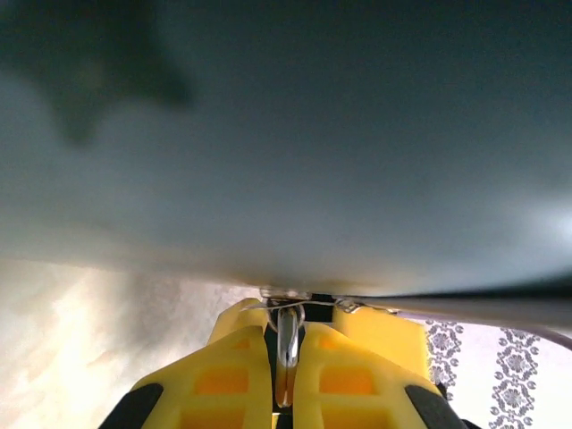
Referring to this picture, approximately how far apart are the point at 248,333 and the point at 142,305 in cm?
9.8

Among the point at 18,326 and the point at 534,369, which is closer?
the point at 18,326

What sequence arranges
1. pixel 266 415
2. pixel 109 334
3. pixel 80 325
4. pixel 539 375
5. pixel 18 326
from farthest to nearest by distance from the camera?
pixel 539 375, pixel 109 334, pixel 80 325, pixel 18 326, pixel 266 415

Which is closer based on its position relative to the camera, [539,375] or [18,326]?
[18,326]

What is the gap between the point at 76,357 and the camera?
12.4cm

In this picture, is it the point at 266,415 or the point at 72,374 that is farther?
the point at 72,374

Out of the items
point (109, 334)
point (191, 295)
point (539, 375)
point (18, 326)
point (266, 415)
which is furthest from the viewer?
point (539, 375)

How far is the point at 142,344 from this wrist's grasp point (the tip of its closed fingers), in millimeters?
112

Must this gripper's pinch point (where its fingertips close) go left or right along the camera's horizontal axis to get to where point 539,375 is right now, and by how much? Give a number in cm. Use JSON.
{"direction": "right", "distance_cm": 46.8}

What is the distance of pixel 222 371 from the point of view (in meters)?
0.071

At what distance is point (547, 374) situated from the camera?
0.628m

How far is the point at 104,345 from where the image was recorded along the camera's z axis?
0.140 metres

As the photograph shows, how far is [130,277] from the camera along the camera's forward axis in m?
0.147

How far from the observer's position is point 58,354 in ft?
0.374

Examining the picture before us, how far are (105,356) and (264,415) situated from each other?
0.116m

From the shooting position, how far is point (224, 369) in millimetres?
71

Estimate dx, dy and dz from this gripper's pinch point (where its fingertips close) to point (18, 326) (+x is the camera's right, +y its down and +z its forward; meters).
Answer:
(-0.072, -0.005, 0.001)

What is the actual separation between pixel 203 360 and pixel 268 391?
0.018 m

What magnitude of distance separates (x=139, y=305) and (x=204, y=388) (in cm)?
10.5

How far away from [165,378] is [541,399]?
79.1 centimetres

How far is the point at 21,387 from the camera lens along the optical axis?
0.101 meters

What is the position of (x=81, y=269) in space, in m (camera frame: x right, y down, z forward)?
(-0.065, 0.017, 0.115)

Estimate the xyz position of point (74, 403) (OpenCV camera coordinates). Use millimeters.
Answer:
(-77, 70, 130)

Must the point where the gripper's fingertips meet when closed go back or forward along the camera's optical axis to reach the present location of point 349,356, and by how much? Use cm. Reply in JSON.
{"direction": "back", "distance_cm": 2.0}

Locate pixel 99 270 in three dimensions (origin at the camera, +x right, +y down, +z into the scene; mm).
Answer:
(-64, 19, 124)

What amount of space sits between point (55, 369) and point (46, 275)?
37 millimetres

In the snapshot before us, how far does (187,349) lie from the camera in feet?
0.827
